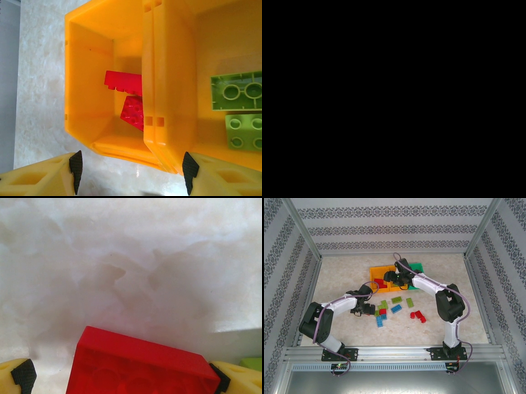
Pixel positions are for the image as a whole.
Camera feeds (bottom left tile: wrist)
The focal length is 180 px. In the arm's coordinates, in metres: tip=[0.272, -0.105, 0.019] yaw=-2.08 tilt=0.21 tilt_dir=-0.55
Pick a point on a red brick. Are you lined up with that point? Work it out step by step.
Red brick: pixel (139, 375)
Going straight down, the gripper lands at: (119, 368)
Gap right in the picture ≈ 0.009 m
Gap up in the picture ≈ 0.006 m (as if seen from straight overhead; perspective puts the point's pixel below the landing spot)
Picture right, in the arm's axes = (cos(yaw), sin(yaw)) = (cos(-2.08), sin(-2.08)) = (-0.487, -0.873)
Picture up, in the arm's axes = (-sin(yaw), cos(yaw)) = (0.873, -0.487)
Move = gap right × picture right + gap up × picture up = 0.009 × (-0.487, -0.873) + 0.006 × (0.873, -0.487) = (0.001, -0.011) m
Goal = tip + move = (0.272, -0.105) + (0.001, -0.011) = (0.273, -0.116) m
Distance to move = √(0.001² + (-0.011)²) = 0.011 m
Lined up (within 0.02 m)? 0.011 < 0.02, so yes
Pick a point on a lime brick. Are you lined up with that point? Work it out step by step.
Lime brick: pixel (253, 363)
Going straight down, the gripper lands at: (119, 368)
Gap right in the picture ≈ 0.071 m
Gap up in the picture ≈ 0.004 m
Picture right, in the arm's axes = (cos(yaw), sin(yaw)) = (cos(-2.08), sin(-2.08)) = (-0.487, -0.873)
Picture up, in the arm's axes = (-sin(yaw), cos(yaw)) = (0.873, -0.487)
Move = gap right × picture right + gap up × picture up = 0.071 × (-0.487, -0.873) + 0.004 × (0.873, -0.487) = (-0.031, -0.064) m
Goal = tip + move = (0.272, -0.105) + (-0.031, -0.064) = (0.241, -0.169) m
Distance to move = √((-0.031)² + (-0.064)²) = 0.071 m
Lined up (within 0.02 m)? 0.071 ≥ 0.02, so no
